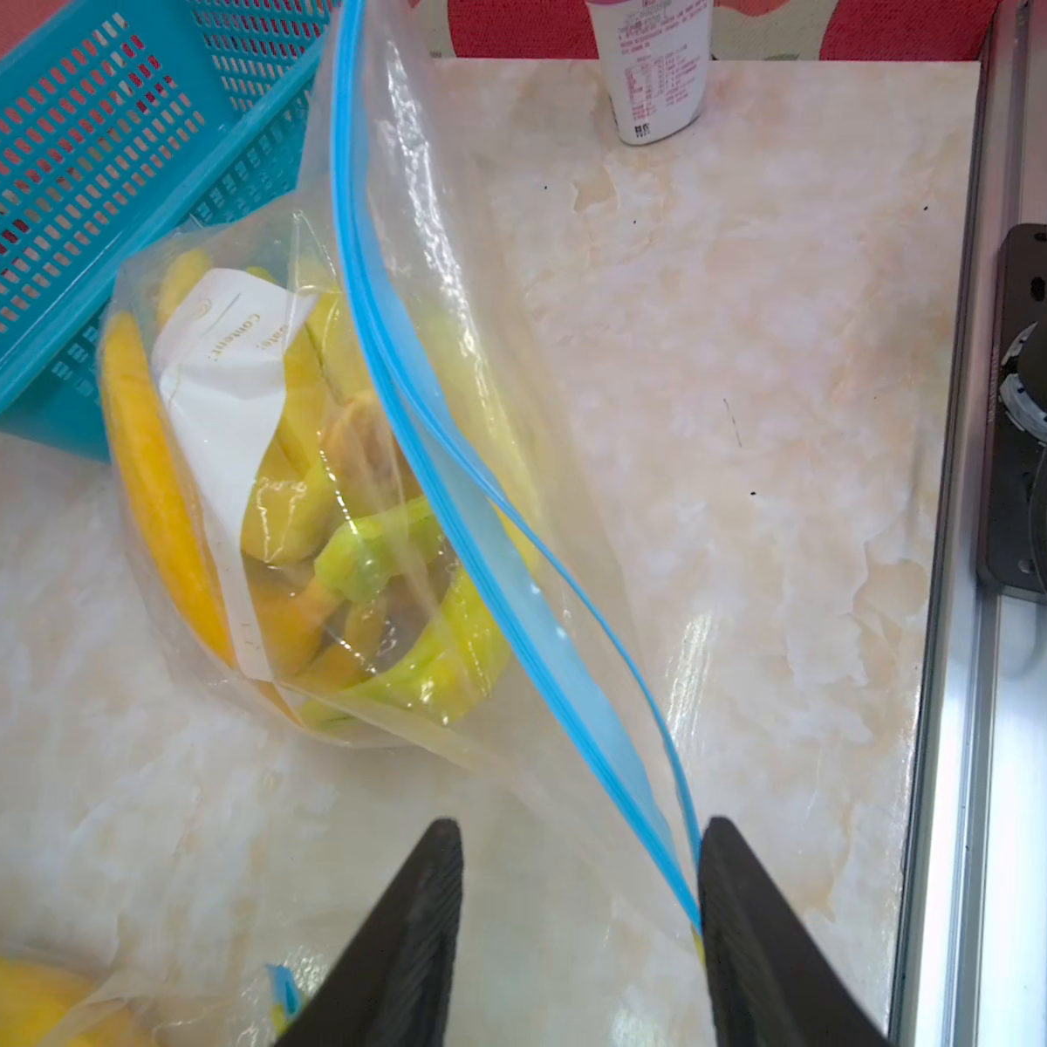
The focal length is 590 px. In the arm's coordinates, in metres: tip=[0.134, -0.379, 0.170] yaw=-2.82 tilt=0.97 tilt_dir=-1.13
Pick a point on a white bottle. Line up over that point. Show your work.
White bottle: at (651, 74)
Spot straight below the gripper: (654, 845)
Offset right in the picture ~ 0.027 m
Offset up in the picture ~ 0.401 m
Picture right, in the arm's axes = (cos(yaw), sin(yaw)) = (cos(-2.82), sin(-2.82)) = (-0.949, -0.316)
Picture up, in the arm's axes = (-sin(yaw), cos(yaw)) = (0.316, -0.949)
Move = offset right * picture right + offset up * picture up = 0.027 * (-0.949, -0.316) + 0.401 * (0.316, -0.949) = (0.101, -0.389) m
Goal = tip + move = (0.134, -0.379) + (0.101, -0.389) = (0.235, -0.768) m
Distance to move = sqrt(0.101**2 + (-0.389)**2) = 0.402 m
Lined up before the move (within 0.02 m)? 0.402 >= 0.02, so no
